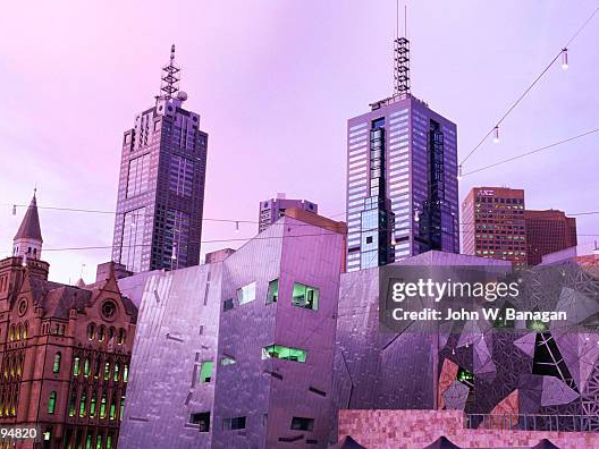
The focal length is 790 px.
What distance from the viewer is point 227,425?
52.1m

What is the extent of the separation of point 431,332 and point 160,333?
71.4 feet

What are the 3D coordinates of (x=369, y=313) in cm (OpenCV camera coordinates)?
(505, 645, 5672)

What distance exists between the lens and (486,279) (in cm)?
5414

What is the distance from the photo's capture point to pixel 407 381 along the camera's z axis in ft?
179

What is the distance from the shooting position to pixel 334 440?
51430 mm

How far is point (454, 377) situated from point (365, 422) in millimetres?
11708

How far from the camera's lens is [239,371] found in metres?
52.2

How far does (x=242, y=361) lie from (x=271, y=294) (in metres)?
5.28

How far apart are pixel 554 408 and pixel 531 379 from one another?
7.77 ft

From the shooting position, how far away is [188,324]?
59789 mm

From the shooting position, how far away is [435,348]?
5403cm

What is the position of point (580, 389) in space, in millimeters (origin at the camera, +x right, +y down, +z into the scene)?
(17796, 10468, 49406)

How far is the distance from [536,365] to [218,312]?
22.5m

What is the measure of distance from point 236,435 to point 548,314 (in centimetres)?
2192

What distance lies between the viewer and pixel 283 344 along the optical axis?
162ft

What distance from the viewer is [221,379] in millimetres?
54472

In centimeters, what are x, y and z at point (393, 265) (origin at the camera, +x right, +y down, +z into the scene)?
(675, 299, 5646)

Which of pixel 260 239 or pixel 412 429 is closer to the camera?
pixel 412 429

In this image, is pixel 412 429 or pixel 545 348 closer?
pixel 412 429

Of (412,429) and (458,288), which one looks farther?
(458,288)
